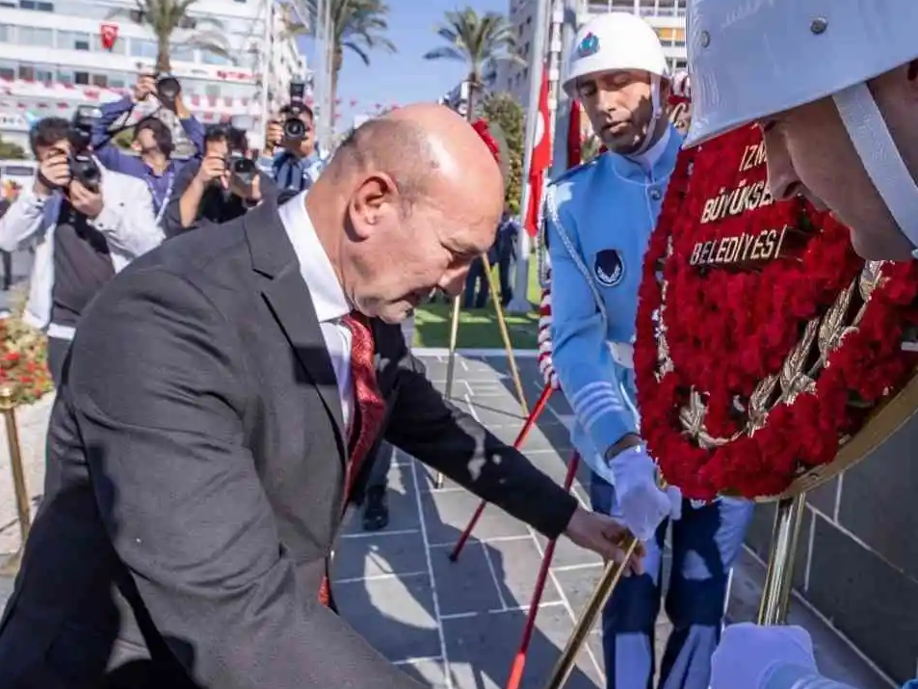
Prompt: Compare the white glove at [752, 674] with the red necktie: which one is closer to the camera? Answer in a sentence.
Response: The white glove is closest.

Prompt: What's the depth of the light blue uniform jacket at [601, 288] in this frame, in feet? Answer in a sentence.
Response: Its depth is about 6.0 ft.

